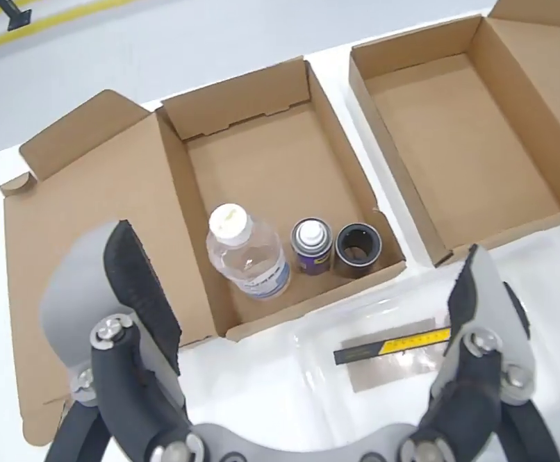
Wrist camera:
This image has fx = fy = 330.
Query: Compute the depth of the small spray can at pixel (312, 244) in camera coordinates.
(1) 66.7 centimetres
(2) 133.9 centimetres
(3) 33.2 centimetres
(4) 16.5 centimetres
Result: 3
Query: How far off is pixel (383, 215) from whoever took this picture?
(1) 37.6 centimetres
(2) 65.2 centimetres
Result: 1
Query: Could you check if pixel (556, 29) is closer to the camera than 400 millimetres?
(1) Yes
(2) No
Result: 2
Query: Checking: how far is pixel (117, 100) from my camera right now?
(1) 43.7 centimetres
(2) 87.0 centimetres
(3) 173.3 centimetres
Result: 1
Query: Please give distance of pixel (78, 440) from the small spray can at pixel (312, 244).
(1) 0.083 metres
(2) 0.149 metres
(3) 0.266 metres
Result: 3
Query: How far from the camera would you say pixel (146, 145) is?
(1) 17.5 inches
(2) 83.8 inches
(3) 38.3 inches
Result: 1
